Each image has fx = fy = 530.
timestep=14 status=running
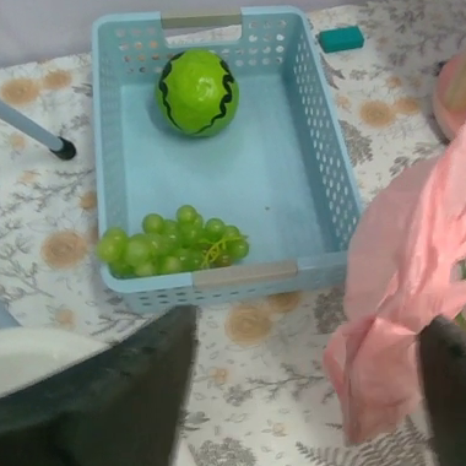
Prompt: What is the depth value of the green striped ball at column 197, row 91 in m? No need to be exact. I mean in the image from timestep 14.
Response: 0.49 m.

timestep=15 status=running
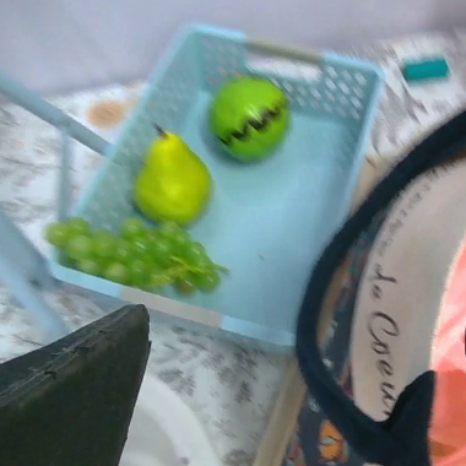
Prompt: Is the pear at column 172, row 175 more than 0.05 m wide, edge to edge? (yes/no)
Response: Yes.

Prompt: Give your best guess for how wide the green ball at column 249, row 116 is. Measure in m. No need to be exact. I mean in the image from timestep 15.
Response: 0.08 m.

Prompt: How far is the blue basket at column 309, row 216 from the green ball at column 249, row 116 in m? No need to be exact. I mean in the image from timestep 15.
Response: 0.11 m.

